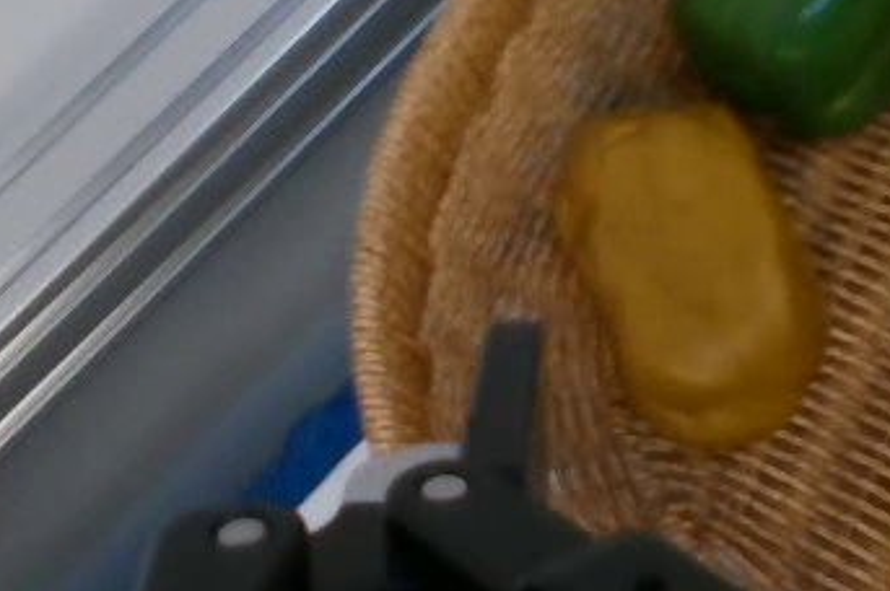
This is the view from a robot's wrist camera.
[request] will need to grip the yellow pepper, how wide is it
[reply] Maybe 5.0 centimeters.
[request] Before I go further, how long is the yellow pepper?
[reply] Maybe 8.5 centimeters.
